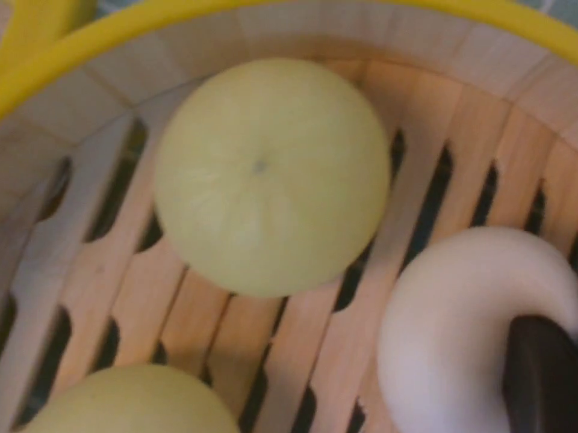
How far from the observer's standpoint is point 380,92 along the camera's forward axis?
0.473 feet

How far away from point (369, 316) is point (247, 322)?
0.101ft

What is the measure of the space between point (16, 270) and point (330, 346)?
0.082m

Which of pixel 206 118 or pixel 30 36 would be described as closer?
pixel 206 118

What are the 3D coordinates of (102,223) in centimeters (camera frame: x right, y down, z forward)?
(-4.8, 0.2, 14.7)

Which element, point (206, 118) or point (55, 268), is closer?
point (206, 118)

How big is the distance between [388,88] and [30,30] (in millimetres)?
98

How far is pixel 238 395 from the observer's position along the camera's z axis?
5.38 inches

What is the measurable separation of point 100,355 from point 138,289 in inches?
0.75

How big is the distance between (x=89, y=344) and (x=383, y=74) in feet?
0.336

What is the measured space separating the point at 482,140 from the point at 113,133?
96mm

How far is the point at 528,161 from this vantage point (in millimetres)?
139

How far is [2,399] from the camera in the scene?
5.57 inches

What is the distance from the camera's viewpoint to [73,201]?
0.481 feet

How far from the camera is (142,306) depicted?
0.465 feet

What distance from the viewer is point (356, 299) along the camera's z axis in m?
0.137

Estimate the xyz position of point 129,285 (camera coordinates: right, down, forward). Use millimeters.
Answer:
(-40, 18, 143)

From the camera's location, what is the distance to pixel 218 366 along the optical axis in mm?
138

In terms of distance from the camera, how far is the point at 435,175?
0.140 m

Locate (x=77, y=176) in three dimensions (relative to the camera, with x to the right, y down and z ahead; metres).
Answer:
(-0.054, -0.010, 0.147)
